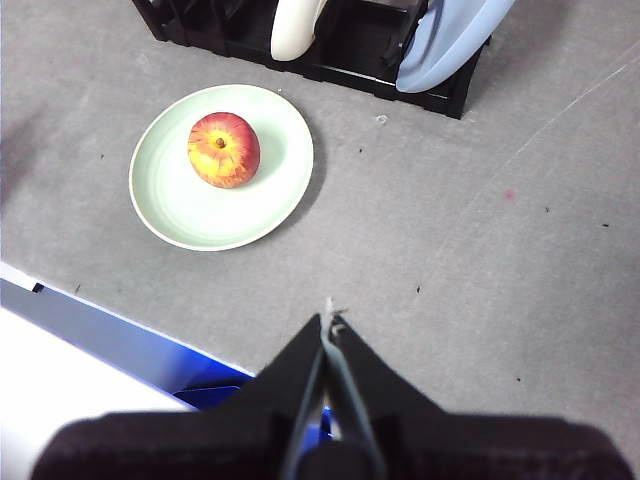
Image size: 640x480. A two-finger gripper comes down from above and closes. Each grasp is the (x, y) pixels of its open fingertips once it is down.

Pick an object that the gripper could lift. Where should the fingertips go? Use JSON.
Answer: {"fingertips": [[188, 178], [265, 133]]}

